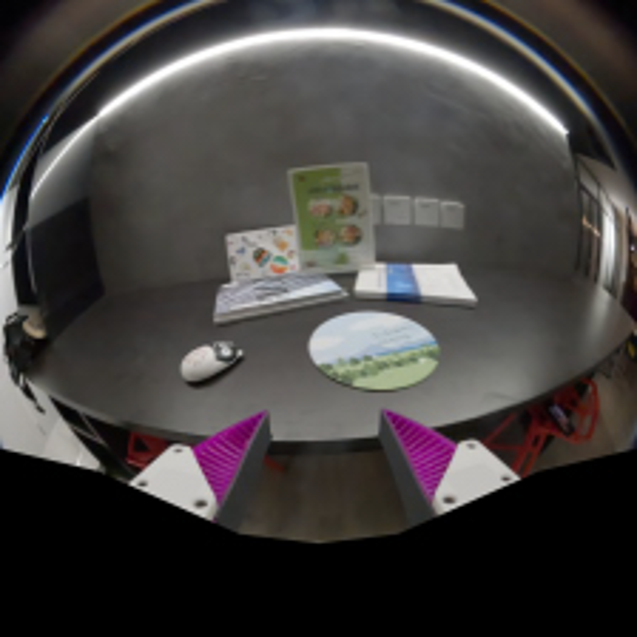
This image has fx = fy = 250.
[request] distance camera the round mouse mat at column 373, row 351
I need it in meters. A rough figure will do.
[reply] 0.39 meters
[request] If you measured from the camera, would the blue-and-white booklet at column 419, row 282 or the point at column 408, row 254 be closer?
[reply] the blue-and-white booklet at column 419, row 282
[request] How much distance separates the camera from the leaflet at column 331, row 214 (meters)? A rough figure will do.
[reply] 0.64 meters
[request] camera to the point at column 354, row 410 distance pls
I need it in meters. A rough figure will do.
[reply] 0.29 meters
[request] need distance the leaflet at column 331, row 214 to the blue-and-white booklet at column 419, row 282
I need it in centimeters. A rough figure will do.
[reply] 30 centimeters
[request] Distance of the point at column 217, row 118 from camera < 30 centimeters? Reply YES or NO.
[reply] NO
